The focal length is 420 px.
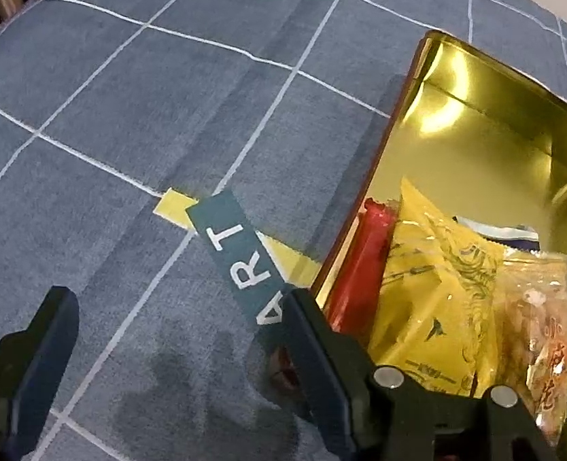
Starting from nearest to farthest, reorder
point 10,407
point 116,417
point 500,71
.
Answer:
1. point 10,407
2. point 116,417
3. point 500,71

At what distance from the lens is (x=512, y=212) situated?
0.819 ft

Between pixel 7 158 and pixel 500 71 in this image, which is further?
pixel 500 71

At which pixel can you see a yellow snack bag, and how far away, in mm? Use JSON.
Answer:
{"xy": [438, 291], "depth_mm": 153}

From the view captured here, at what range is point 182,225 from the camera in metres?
0.21

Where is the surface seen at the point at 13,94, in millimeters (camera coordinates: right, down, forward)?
(-188, -95, 238)

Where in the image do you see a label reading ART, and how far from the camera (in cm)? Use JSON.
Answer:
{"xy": [241, 264], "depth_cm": 21.0}

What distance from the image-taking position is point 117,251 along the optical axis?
0.20m

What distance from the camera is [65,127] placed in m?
0.23

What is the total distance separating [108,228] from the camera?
0.21 metres

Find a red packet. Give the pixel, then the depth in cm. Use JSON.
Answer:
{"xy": [374, 250], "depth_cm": 17.2}

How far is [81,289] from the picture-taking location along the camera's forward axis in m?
0.19

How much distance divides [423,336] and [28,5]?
15.55 inches

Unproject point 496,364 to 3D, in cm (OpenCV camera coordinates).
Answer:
(10.1, 6.2, 16.7)

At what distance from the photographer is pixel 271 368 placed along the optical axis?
19.0 centimetres

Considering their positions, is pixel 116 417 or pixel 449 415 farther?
pixel 116 417

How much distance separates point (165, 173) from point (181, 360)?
104 millimetres

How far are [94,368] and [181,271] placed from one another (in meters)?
0.07

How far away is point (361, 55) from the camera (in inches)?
11.49

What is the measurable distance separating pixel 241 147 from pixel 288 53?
9.3 centimetres
